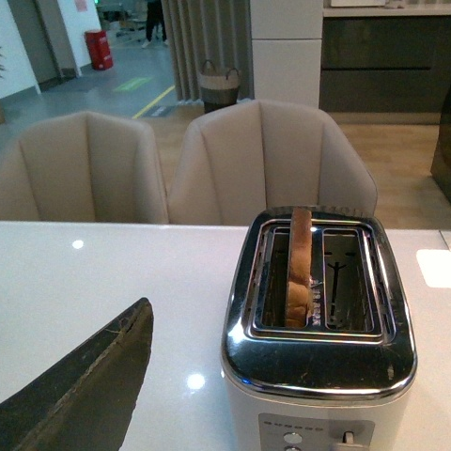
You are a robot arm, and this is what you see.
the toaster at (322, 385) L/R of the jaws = right
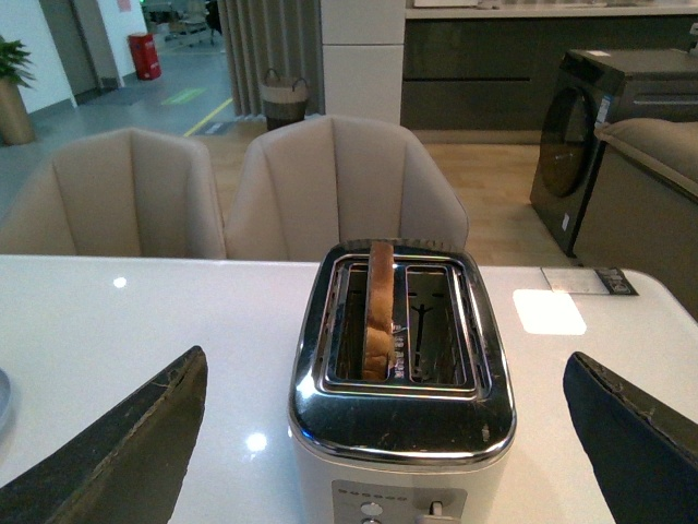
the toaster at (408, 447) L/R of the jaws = right
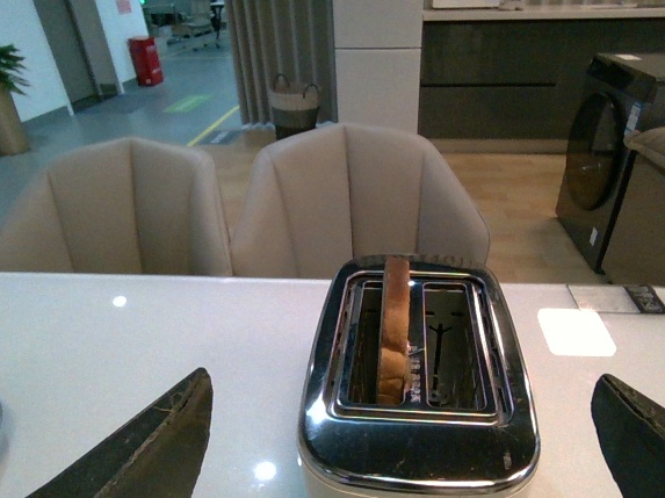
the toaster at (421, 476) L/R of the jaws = right
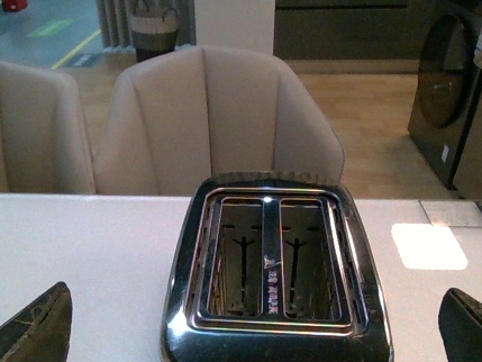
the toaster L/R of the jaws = right
